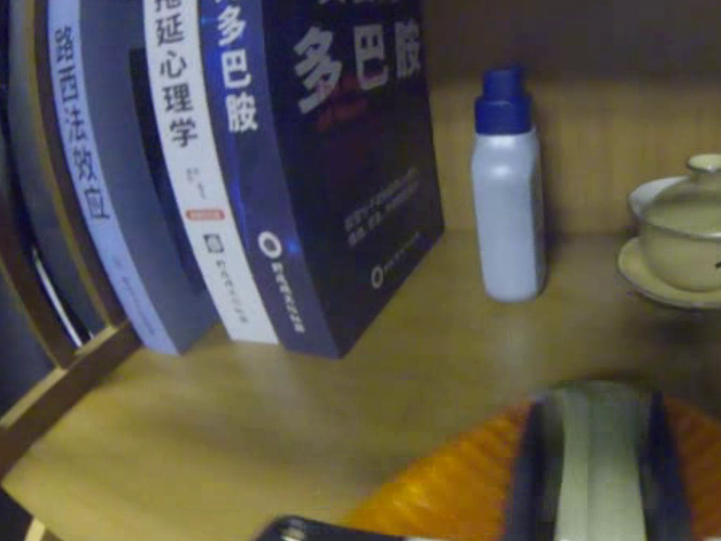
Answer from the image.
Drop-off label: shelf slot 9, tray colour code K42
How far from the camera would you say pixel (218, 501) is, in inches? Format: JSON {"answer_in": 7.6}
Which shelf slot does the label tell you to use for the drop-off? The label says to use shelf slot 9.
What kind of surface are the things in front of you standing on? A light wooden surface
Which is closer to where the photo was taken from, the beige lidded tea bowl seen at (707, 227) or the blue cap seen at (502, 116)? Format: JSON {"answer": "beige lidded tea bowl"}
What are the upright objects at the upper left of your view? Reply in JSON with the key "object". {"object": "books"}
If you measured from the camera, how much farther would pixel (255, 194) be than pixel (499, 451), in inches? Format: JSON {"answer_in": 4.5}
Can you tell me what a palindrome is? A palindrome is a word or phrase that reads the same forwards and backwards, such as "level".
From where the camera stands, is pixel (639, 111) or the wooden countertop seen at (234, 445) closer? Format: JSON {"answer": "wooden countertop seen at (234, 445)"}
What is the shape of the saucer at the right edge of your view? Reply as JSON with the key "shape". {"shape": "round"}
